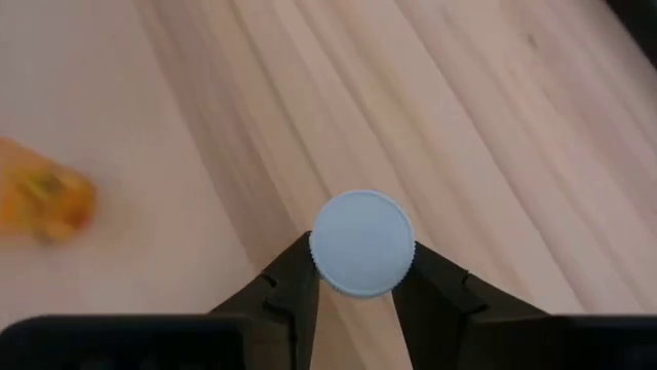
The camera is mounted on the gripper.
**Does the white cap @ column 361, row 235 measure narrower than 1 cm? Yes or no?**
no

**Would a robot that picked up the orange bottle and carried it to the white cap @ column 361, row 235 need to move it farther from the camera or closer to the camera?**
closer

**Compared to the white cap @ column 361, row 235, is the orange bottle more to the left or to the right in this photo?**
left

